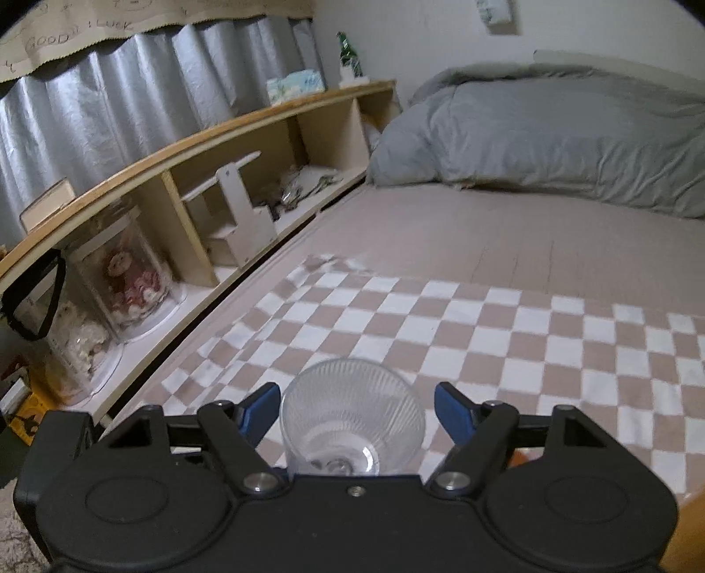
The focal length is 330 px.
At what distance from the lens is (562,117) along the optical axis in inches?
26.36

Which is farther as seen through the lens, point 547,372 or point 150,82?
point 150,82

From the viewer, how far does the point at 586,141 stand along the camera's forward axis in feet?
2.072

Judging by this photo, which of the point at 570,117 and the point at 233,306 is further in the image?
the point at 570,117

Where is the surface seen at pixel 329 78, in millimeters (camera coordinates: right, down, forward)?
(-132, -988, 1183)

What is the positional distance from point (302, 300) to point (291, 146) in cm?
83.9

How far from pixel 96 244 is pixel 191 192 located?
0.206 metres

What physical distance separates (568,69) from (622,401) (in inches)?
43.29

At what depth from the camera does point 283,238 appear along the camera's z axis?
2.452 feet

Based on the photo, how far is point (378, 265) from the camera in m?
0.610

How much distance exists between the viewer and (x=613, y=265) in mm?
476

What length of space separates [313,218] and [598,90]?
98.1 cm

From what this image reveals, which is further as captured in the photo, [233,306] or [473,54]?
[473,54]

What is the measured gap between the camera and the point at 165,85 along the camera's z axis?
63.9 cm

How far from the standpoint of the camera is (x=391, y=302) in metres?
0.410

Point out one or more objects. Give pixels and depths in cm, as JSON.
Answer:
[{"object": "wooden shelf", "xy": [198, 185], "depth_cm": 55.0}]

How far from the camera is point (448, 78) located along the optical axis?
89.9 centimetres

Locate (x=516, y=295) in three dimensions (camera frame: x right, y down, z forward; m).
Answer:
(0.188, -0.011, 0.363)
